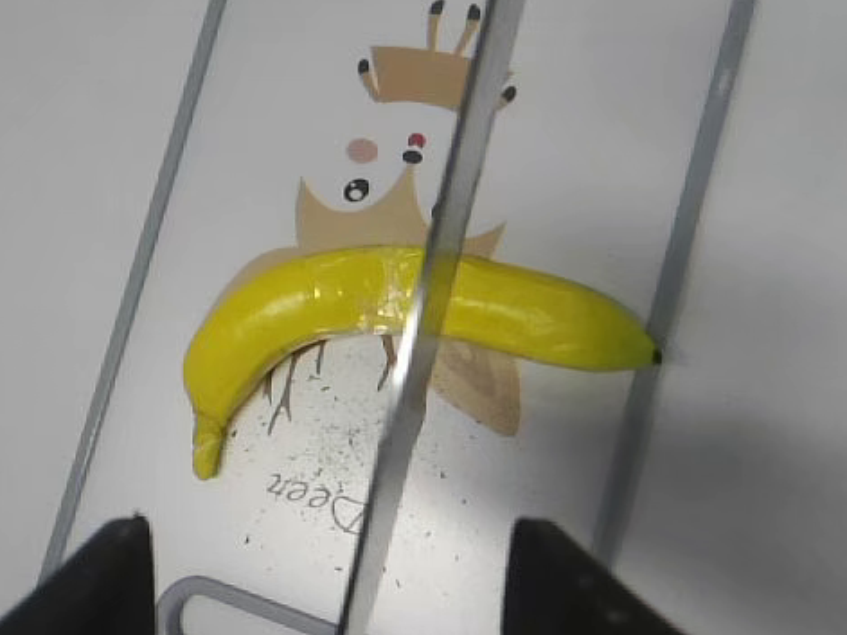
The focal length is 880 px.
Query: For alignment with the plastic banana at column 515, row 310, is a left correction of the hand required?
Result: No
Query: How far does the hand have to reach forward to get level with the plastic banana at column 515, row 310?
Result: Close to 20.3 cm.
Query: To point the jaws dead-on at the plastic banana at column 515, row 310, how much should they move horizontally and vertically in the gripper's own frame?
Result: The gripper should go 7.0 cm right and 2.5 cm down.
